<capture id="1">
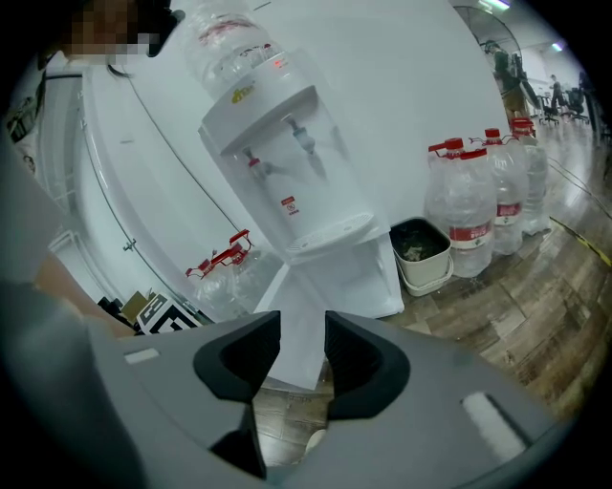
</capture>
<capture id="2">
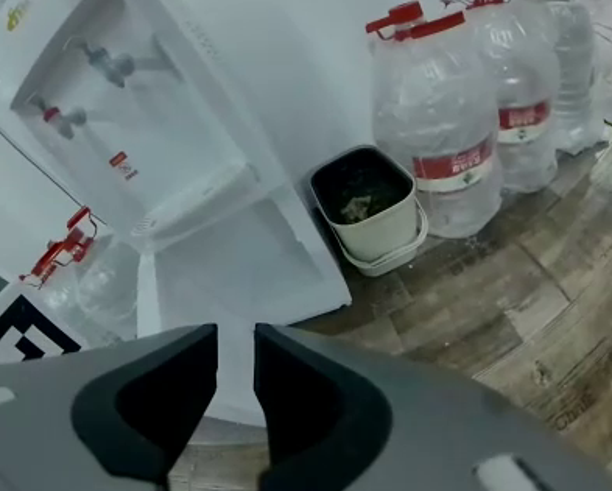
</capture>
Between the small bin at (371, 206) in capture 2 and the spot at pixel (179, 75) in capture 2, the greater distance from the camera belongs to the small bin at (371, 206) in capture 2.
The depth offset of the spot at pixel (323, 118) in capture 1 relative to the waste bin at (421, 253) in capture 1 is -0.235 metres.
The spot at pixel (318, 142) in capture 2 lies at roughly 0.585 metres from the camera.
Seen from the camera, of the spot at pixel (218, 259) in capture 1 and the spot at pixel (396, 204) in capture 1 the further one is the spot at pixel (396, 204) in capture 1.
